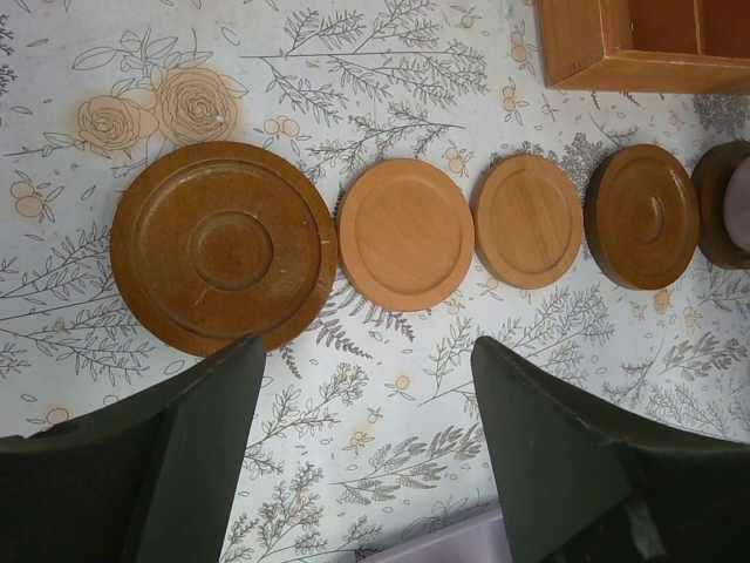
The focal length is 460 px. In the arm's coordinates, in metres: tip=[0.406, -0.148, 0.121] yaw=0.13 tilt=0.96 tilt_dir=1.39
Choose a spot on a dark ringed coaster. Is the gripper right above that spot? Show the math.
Dark ringed coaster: pixel (223, 246)
Spot straight below the gripper: (295, 326)
Offset right in the image: about -0.037 m
Offset up in the image: about 0.041 m
Image right, in the arm's axes = (cos(yaw), sin(yaw)) = (cos(0.13), sin(0.13)) = (0.992, 0.130)
Image up, in the arm's axes = (-sin(yaw), cos(yaw)) = (-0.130, 0.992)
Move = offset right * image right + offset up * image up = -0.037 * (0.992, 0.130) + 0.041 * (-0.130, 0.992) = (-0.042, 0.036) m
Target = tip + move = (0.406, -0.148) + (-0.042, 0.036) = (0.364, -0.112) m
Length of the move = sqrt((-0.042)^2 + 0.036^2) = 0.055 m
Lined up (within 0.02 m)? 0.055 >= 0.02, so no
